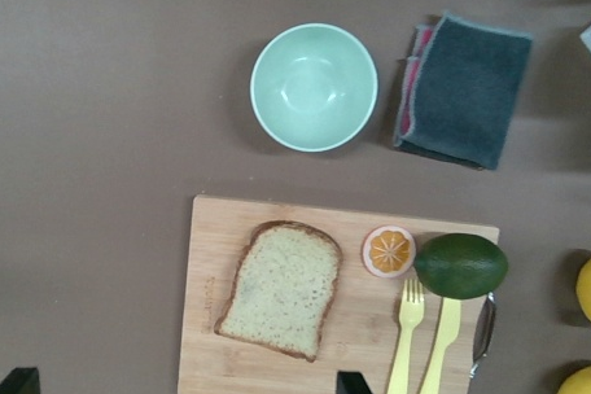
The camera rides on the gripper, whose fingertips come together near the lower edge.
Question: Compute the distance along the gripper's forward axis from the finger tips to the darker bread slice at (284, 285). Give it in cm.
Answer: Roughly 35.9 cm

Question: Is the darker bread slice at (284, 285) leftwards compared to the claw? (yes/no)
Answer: No

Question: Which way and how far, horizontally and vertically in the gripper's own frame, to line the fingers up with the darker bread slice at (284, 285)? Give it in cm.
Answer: Right: 7.6 cm, then down: 7.2 cm

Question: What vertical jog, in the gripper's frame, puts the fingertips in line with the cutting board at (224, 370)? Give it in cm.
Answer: Down: 18.2 cm

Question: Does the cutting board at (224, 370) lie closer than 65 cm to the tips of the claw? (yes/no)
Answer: Yes

